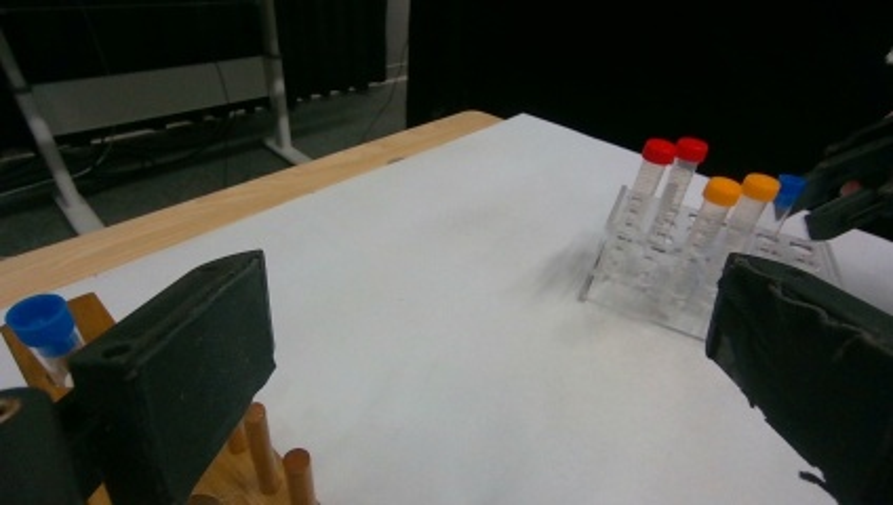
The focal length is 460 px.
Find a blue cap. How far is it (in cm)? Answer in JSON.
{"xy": [38, 316], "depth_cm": 15.8}
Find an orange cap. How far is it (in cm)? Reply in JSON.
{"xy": [721, 190], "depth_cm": 29.0}
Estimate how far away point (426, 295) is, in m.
0.364
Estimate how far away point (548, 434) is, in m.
0.272
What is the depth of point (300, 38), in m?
2.186
